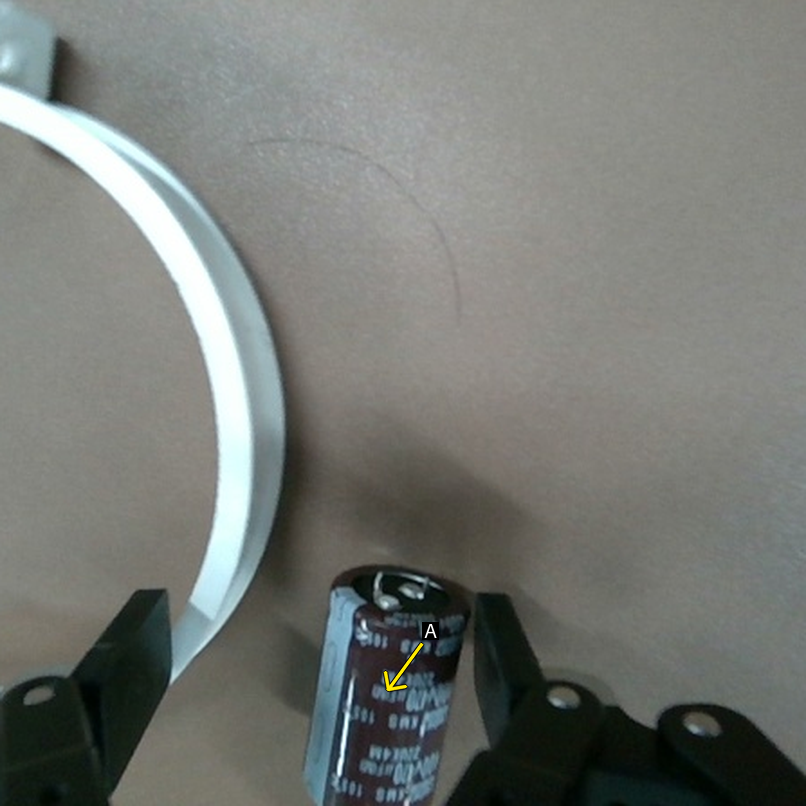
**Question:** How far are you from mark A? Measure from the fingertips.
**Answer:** From the fingertips, the distance to mark A comes to 0.031 meters.

